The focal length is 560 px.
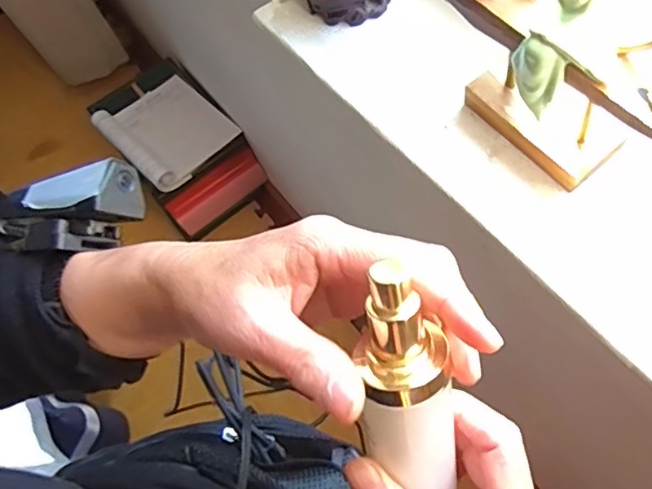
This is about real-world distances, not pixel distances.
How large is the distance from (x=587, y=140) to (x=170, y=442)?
0.408 m

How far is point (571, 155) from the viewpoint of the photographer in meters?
0.442

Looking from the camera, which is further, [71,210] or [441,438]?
[71,210]

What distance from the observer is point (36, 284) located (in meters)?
0.309

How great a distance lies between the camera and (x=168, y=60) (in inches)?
57.64

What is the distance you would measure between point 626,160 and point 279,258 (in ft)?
1.126

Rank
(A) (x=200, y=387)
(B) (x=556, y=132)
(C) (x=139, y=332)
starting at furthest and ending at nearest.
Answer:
(A) (x=200, y=387)
(B) (x=556, y=132)
(C) (x=139, y=332)

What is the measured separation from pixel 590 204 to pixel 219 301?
33.7cm

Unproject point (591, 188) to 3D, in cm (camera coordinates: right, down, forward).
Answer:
(22.3, -4.7, 44.7)

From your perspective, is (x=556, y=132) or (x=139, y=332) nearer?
(x=139, y=332)

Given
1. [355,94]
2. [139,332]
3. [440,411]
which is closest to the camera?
[440,411]

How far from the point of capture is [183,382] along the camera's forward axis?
26.07 inches

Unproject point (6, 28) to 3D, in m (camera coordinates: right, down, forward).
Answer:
(-0.930, -0.643, 1.763)

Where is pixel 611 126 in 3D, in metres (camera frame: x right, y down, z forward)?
(0.241, -0.099, 0.441)

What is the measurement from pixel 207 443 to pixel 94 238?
21.0 cm

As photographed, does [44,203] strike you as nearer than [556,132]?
Yes

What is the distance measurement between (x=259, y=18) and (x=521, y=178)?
32.6 centimetres

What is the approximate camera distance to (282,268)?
24.0cm

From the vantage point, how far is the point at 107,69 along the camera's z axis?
1.830 m

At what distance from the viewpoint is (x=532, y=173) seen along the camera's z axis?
1.537ft

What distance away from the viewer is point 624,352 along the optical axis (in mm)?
399

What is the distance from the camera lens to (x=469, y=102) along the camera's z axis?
0.496 meters

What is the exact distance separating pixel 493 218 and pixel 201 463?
0.951 ft
